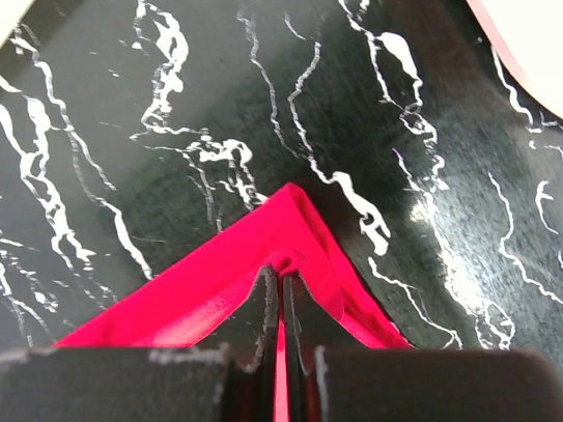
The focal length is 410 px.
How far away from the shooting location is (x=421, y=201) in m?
0.215

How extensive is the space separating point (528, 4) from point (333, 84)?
90 millimetres

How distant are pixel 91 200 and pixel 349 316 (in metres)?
0.181

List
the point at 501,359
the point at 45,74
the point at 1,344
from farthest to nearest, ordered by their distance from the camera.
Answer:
the point at 1,344 > the point at 45,74 > the point at 501,359

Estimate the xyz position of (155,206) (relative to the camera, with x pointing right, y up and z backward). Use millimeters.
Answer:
(-80, 2, -257)

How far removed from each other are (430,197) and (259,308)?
143mm

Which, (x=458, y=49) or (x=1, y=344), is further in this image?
(x=1, y=344)

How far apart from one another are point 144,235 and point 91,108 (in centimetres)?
8.6

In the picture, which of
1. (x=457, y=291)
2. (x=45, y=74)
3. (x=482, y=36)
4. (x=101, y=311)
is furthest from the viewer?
(x=101, y=311)

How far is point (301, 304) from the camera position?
0.105m

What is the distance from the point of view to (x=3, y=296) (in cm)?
30.5

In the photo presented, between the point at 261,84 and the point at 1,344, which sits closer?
the point at 261,84

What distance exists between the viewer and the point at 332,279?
0.751 feet

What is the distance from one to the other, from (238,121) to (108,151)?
9.0cm

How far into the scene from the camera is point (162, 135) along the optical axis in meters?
0.246

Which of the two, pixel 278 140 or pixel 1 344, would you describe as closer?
pixel 278 140

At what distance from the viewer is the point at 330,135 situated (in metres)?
0.221

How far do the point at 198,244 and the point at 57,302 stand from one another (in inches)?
4.97

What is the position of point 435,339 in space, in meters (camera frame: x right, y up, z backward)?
(0.088, -0.074, -0.228)

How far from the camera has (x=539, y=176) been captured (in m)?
0.198

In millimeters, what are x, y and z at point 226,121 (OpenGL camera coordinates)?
(-31, 51, -234)

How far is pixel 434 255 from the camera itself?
0.718 ft

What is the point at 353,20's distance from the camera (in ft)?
0.678
